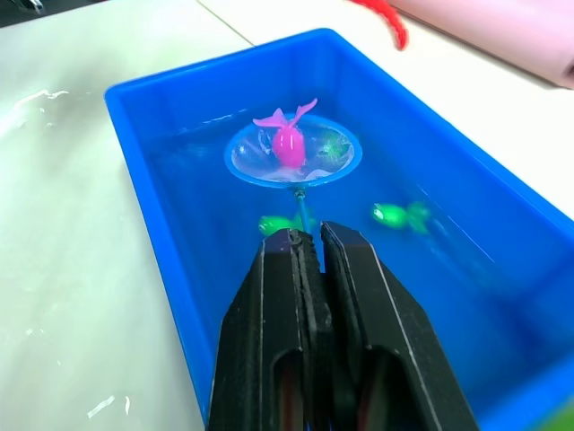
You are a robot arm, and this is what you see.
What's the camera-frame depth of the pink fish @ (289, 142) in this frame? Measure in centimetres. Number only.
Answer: 20.0
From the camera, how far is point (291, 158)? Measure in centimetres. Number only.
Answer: 20.2
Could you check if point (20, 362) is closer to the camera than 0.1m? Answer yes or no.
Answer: No.
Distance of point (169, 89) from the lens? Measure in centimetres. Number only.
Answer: 26.6
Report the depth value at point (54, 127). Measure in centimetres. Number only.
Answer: 35.5
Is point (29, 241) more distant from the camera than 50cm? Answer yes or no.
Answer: No.
